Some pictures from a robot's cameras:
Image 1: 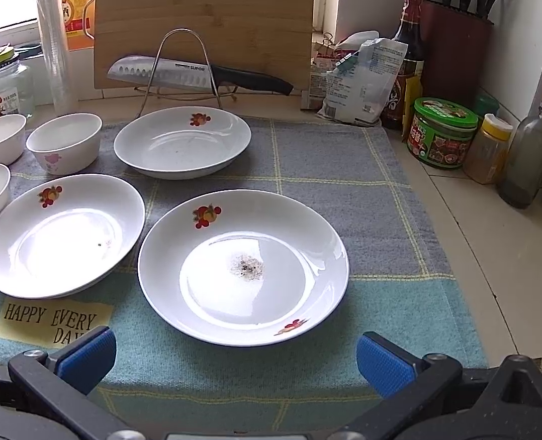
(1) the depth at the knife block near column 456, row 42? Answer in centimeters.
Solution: 50.4
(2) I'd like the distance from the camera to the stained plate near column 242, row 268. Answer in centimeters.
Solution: 34.0
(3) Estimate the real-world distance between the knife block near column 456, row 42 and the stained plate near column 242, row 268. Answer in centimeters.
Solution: 49.8
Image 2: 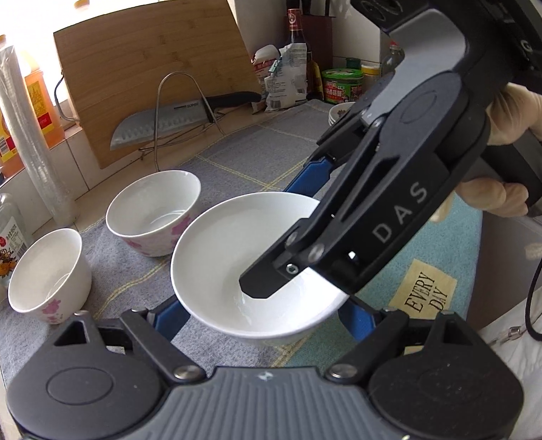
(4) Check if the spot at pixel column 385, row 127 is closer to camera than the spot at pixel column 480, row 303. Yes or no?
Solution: yes
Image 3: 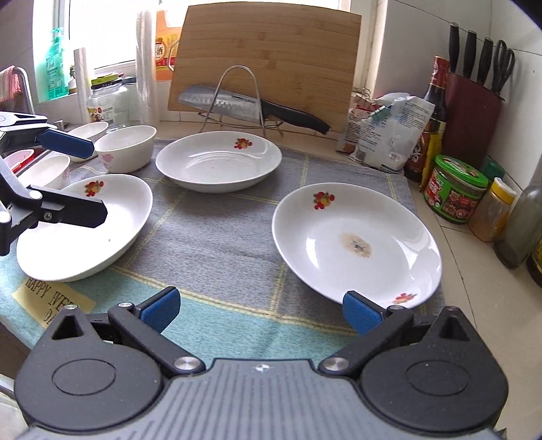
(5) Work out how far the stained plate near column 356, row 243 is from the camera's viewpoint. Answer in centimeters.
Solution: 26.1
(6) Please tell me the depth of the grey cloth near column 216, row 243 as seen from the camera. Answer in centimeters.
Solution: 25.9
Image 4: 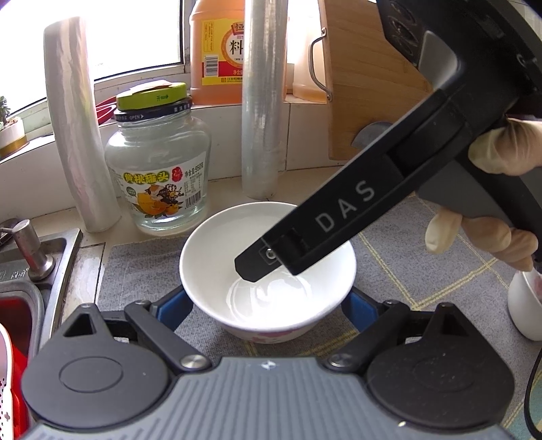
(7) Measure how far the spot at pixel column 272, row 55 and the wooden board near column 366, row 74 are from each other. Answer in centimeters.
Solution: 13.4
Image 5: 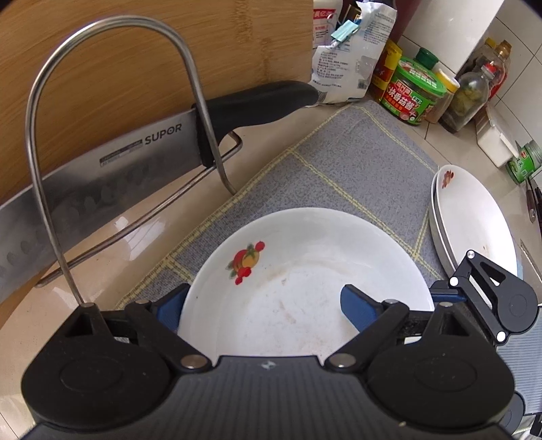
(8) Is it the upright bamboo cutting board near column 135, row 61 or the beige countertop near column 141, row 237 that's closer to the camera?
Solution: upright bamboo cutting board
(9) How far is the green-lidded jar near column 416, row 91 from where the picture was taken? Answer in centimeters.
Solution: 27.5
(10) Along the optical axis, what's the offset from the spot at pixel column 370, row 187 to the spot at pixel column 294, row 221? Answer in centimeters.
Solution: -7.9
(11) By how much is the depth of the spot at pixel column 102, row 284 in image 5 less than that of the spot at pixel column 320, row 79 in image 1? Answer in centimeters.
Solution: 44.8
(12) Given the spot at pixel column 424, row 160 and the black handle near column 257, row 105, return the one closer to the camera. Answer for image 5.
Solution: black handle near column 257, row 105
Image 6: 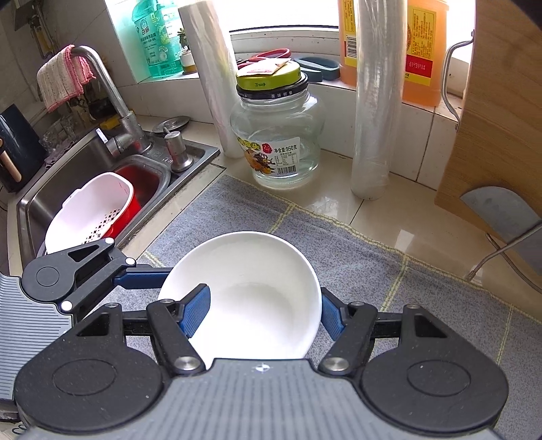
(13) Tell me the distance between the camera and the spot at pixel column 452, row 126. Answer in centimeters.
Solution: 20.5
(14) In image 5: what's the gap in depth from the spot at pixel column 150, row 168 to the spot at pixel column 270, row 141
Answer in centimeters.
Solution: 11.7
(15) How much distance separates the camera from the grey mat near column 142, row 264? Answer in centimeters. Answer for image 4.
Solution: 21.8
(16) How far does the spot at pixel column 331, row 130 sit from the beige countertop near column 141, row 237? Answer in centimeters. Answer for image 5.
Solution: 22.1
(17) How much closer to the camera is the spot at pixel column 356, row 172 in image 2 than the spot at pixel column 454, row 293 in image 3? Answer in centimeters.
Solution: 13.1
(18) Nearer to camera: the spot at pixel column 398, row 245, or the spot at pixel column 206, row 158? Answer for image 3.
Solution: spot at pixel column 398, row 245
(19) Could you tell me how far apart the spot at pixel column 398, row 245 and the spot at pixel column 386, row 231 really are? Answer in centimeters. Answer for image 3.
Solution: 2.7
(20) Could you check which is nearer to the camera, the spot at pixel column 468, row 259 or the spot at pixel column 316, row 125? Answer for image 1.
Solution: spot at pixel column 468, row 259
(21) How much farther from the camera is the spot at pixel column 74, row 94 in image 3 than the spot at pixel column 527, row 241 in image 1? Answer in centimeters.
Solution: 9.8
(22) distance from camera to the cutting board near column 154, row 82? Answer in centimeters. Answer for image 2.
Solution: 35.5
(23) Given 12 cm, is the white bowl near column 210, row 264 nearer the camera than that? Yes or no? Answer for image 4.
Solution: no
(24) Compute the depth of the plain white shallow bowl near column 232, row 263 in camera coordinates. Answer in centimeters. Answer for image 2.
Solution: 17.8
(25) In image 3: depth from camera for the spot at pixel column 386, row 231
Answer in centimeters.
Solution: 27.4
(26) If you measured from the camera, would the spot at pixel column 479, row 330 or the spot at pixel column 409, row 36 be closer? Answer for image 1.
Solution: spot at pixel column 479, row 330
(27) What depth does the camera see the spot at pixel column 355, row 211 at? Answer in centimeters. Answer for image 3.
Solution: 28.9
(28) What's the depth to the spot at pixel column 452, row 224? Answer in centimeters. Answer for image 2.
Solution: 26.6
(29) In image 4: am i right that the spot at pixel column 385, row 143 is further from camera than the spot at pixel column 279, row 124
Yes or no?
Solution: no
